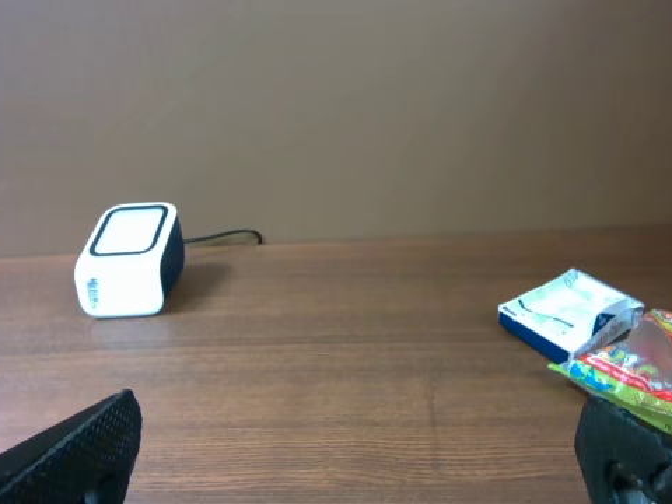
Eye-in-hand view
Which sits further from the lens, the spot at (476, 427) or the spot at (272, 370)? the spot at (272, 370)
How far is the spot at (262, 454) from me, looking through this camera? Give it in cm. 32.0 centimetres
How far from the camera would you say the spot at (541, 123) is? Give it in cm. 56.7 centimetres
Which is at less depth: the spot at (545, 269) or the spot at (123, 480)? the spot at (123, 480)
